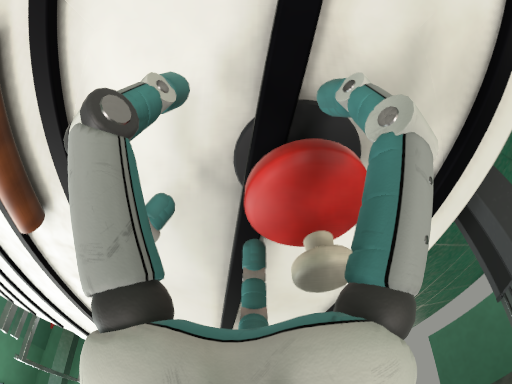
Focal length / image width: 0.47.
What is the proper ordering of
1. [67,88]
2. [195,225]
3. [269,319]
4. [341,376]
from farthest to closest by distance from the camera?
[269,319], [195,225], [67,88], [341,376]

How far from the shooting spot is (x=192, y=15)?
0.369 ft

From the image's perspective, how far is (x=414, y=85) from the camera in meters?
0.135

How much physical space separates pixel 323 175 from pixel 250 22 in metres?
0.099

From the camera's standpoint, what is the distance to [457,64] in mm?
118

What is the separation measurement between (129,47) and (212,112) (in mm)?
75

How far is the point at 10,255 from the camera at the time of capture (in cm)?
32.1

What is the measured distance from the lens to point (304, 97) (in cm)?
14.8

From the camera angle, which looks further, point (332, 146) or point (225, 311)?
point (225, 311)

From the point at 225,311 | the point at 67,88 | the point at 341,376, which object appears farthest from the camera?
the point at 225,311

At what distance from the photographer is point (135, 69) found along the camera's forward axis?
132mm

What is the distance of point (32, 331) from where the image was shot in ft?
3.841

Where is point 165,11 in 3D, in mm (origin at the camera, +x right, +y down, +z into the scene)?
(-55, -109, 109)

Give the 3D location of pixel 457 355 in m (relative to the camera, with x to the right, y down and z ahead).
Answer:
(5.242, 4.253, 3.579)

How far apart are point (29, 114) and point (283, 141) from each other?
0.230 meters

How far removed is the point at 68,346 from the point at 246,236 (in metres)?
4.463

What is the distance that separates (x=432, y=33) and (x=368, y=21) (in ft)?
0.173

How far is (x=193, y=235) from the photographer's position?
0.238 meters

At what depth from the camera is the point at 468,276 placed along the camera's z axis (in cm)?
232.5

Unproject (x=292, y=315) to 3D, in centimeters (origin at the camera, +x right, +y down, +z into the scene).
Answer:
(6.5, 21.9, 38.3)

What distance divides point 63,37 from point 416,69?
0.255 metres

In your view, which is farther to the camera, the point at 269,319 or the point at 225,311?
the point at 269,319

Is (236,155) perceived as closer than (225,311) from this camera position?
Yes
